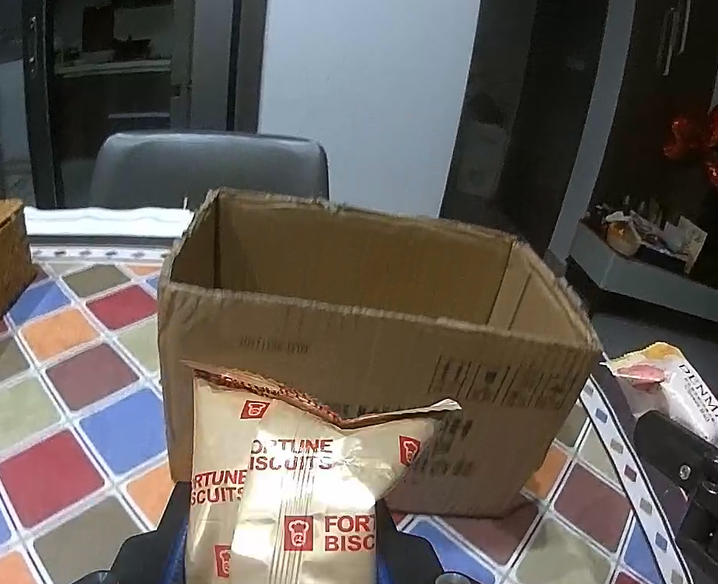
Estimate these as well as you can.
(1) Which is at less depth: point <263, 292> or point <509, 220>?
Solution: point <263, 292>
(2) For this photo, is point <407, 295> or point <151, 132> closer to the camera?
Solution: point <407, 295>
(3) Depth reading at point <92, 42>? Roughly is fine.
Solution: 117 in
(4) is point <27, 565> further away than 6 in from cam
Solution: yes
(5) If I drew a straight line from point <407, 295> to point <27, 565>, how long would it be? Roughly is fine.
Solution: 13 in
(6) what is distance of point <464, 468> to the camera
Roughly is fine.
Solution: 11 in
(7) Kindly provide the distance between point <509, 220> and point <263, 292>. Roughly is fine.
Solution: 129 in
